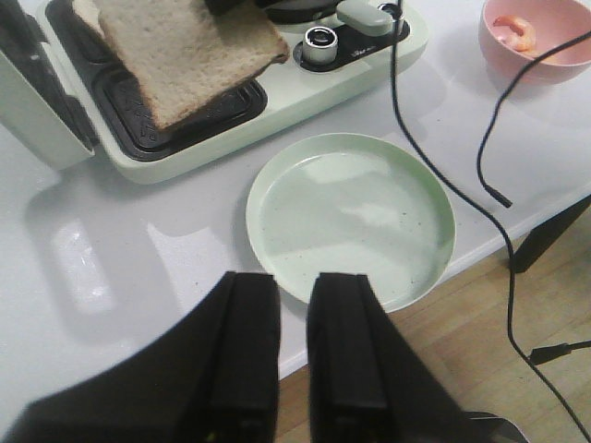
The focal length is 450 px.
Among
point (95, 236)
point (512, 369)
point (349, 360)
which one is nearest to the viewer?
point (349, 360)

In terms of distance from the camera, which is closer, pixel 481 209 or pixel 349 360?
pixel 349 360

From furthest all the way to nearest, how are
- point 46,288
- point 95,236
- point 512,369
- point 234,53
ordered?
point 512,369 > point 95,236 > point 46,288 > point 234,53

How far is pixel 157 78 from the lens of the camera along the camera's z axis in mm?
318

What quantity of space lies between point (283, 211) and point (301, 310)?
0.304 ft

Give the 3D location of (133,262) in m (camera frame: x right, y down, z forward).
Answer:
(-0.141, 0.053, 0.392)

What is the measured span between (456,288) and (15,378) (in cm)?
112.4

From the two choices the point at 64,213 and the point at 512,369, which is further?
the point at 512,369

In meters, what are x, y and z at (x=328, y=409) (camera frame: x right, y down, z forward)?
(0.005, 0.033, 0.072)

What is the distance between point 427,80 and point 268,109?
0.217m

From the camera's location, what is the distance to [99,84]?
423mm

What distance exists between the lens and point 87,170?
44.0 cm

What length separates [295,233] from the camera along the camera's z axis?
1.334 feet

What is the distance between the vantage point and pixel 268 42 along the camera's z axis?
0.314 metres

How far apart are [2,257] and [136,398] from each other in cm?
39.7

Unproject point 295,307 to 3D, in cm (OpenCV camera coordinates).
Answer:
(0.0, 8.9, 37.6)

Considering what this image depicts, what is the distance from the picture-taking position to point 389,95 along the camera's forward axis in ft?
1.677

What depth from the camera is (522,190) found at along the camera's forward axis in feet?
1.470

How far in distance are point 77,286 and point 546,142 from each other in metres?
0.477

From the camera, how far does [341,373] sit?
77 mm

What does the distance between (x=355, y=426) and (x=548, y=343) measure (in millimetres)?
1325

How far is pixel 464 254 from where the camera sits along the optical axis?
1.340 feet

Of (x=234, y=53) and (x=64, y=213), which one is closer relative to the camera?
(x=234, y=53)
